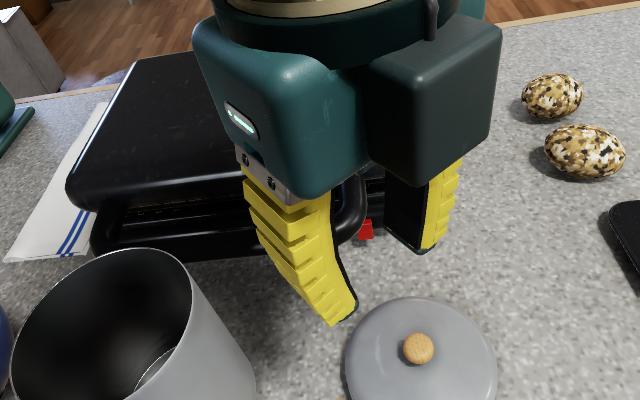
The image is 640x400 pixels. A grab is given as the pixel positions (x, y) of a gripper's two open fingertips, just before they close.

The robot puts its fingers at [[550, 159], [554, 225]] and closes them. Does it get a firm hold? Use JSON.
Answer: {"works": false, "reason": "finger_hits_object"}

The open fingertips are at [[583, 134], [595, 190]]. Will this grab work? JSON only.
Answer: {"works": true}

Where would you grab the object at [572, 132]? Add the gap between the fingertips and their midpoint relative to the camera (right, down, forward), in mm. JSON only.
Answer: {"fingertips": [[532, 155], [635, 160]], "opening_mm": 90, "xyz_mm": [257, -41, 430]}

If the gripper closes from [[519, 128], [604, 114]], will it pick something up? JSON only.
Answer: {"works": false, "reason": "misses"}

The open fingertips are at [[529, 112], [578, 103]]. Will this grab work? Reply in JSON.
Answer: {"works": false, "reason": "too_narrow"}

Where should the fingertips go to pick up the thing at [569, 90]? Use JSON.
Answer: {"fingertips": [[510, 108], [592, 98]]}

